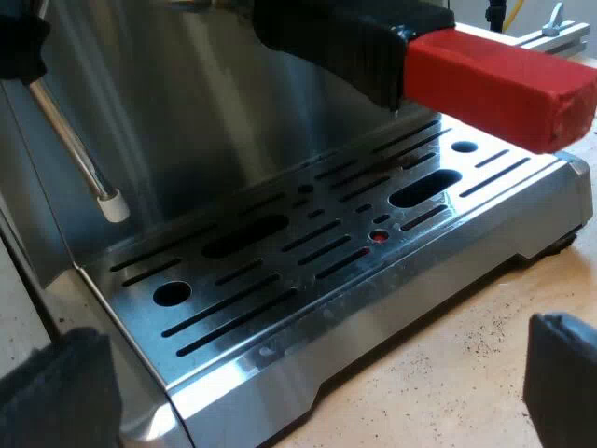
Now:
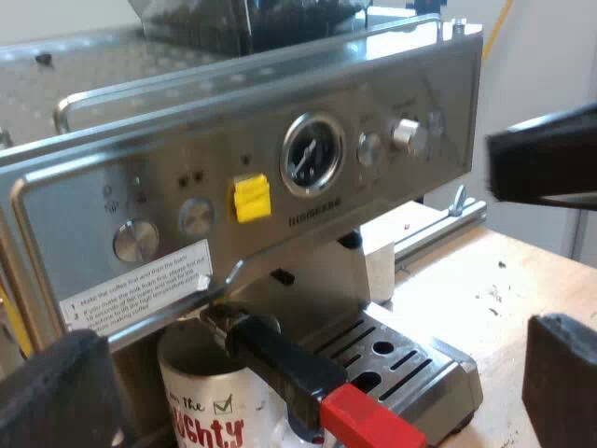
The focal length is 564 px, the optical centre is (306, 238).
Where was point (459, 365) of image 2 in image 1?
[567, 164]
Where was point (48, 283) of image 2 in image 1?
out of view
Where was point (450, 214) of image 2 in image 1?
[543, 33]
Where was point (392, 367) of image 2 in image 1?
[476, 165]
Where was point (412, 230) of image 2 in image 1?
hidden
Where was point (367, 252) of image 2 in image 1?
hidden
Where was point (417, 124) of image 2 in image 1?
out of view
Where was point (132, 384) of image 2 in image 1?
[138, 146]
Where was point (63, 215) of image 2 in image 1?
out of view
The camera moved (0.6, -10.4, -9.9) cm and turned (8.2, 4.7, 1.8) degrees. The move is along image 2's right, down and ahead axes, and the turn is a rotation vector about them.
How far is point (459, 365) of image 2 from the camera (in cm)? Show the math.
In image 1: (567, 164)
Lens distortion: small
Without the rotation = (567, 164) rotated by (-8.2, -4.7, -1.8) degrees = (510, 239)
Disparity in y = 239 − 365 = -126 px
Pixels from centre = 239 − 238 = 1 px
Depth = (focal length × move down − pixels from centre × move ahead) ÷ disparity = (564 × (-10.4) − 1 × (-9.9)) ÷ (-126) = (-5865.6 − (-9.9)) ÷ (-126) = -5855.7 ÷ (-126) = 46.5 cm
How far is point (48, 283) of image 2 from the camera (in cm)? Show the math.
In image 1: out of view, so can't triangulate
Depth ≈ 21.6 cm
